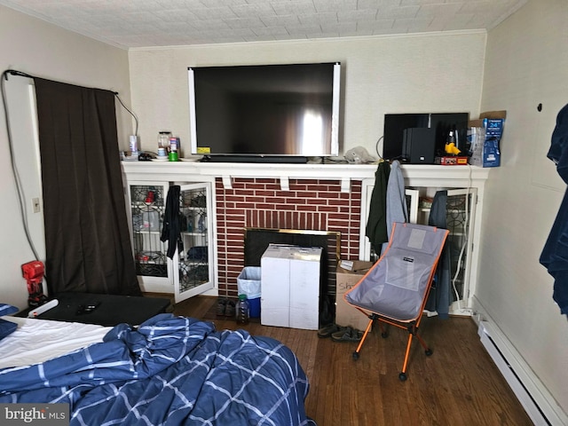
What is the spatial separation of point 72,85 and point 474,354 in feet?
12.1

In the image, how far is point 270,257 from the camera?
321 cm

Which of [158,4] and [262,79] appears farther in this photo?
[262,79]

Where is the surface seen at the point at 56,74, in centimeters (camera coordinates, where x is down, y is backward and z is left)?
(-103, -281, 170)

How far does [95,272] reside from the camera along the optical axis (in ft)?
10.4

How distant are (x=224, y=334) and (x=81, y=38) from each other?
265 centimetres

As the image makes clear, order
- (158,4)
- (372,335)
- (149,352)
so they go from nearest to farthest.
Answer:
(149,352)
(158,4)
(372,335)

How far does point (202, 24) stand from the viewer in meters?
2.86

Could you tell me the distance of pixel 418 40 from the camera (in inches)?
124

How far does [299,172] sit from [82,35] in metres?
2.08

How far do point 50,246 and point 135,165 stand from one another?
1059 millimetres

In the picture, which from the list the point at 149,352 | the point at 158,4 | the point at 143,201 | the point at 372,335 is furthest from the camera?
the point at 143,201

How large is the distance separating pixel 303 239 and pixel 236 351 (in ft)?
6.10

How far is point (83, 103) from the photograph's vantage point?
3.02m

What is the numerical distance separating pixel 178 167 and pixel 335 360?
215 cm

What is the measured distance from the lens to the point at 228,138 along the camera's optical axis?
132 inches

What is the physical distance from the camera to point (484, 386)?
2.46 metres

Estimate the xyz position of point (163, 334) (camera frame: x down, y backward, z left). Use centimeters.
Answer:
(60, -188, 60)

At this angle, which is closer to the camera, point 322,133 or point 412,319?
point 412,319

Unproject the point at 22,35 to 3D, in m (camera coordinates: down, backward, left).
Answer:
(-1.19, -2.54, 1.75)

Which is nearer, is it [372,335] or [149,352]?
[149,352]

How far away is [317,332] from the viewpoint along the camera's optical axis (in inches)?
125

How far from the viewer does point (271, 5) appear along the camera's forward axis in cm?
247
